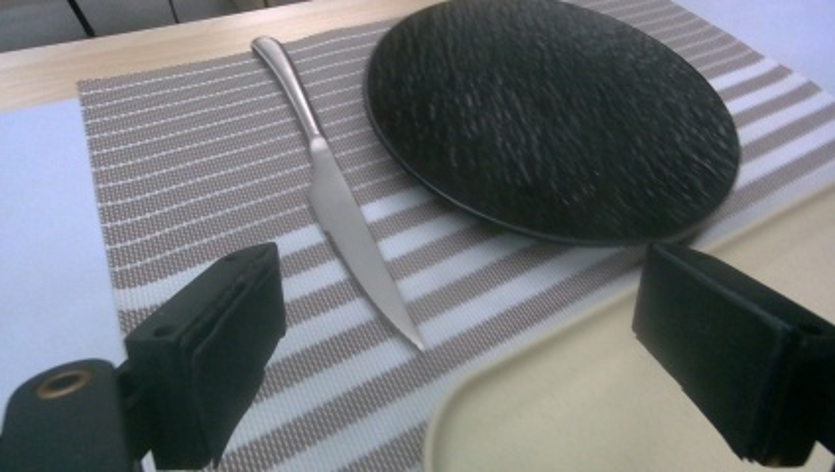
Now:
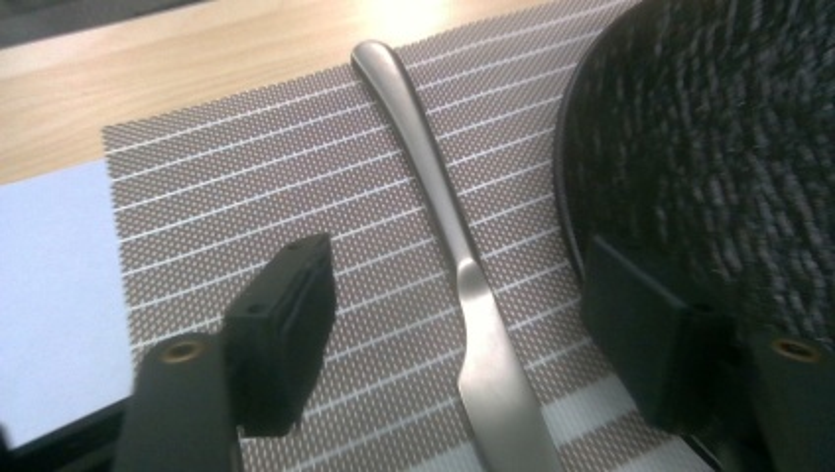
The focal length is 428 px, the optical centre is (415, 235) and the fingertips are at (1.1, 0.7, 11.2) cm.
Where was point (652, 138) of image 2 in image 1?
[430, 74]
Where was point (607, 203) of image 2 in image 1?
[397, 101]
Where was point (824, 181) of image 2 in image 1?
[531, 96]
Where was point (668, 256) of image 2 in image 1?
[434, 125]
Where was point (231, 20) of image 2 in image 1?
[171, 38]
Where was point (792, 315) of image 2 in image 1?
[505, 151]
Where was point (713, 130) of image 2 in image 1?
[470, 73]
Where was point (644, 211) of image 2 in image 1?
[421, 106]
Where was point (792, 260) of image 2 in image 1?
[509, 130]
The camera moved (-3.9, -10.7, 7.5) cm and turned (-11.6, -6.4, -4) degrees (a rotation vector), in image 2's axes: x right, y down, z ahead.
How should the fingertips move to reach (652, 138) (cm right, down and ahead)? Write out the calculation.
In image 1: (430, 74)
Lens distortion: small
Corrected for the turn = (430, 74) rotated by (11.6, 6.4, 4) degrees = (498, -34)
Parallax in y = -34 - 138 = -172 px
Pixels from centre = -34 - 235 = -269 px
Depth = (focal length * move down - pixels from centre * move ahead) / parallax = (428 * (-10.7) - (-269) * 7.5) / (-172) = (-4579.6 - (-2017.5)) / (-172) = -2562.1 / (-172) = 14.9 cm
Right of the camera = (x - centre x) * depth / focal length = (652 - 415) * 14.9 / 428 = 8.3 cm
Down from the camera = (y - centre y) * depth / focal length = (138 - 235) * 14.9 / 428 = -3.4 cm
From the fingertips = (right, down, depth) - fingertips = (8.3, -3.4, 14.9) - (1.1, 0.7, 11.2) = (7.2, -4.1, 3.7) cm
Would the fingertips close on that exact spot? no
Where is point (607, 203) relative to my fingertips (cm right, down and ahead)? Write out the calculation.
In image 1: (397, 101)
Lens distortion: small
Corrected for the turn = (397, 101) rotated by (11.6, 6.4, 4) degrees = (459, -2)
Parallax in y = -2 - 203 = -205 px
Pixels from centre = -2 - 235 = -237 px
Depth = (focal length * move down - pixels from centre * move ahead) / parallax = (428 * (-10.7) - (-237) * 7.5) / (-205) = (-4579.6 - (-1777.5)) / (-205) = -2802.1 / (-205) = 13.7 cm
Right of the camera = (x - centre x) * depth / focal length = (607 - 415) * 13.7 / 428 = 6.1 cm
Down from the camera = (y - centre y) * depth / focal length = (203 - 235) * 13.7 / 428 = -1.0 cm
From the fingertips = (right, down, depth) - fingertips = (6.1, -1.0, 13.7) - (1.1, 0.7, 11.2) = (5.0, -1.7, 2.5) cm
Would the fingertips close on that exact spot? no
